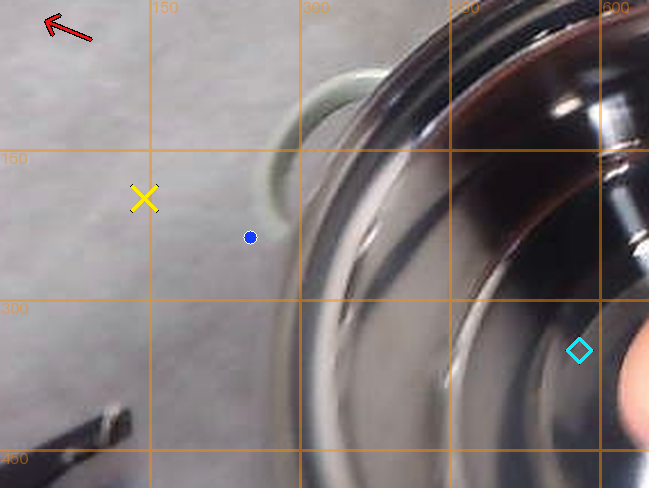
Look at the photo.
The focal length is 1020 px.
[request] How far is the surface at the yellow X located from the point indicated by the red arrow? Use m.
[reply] About 0.178 m
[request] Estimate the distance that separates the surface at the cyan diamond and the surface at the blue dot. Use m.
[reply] About 0.203 m
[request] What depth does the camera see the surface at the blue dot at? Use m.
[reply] About 0.511 m
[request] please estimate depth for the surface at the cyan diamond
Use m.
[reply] About 0.358 m
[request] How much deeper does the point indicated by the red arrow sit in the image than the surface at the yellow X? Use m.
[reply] About 0.115 m
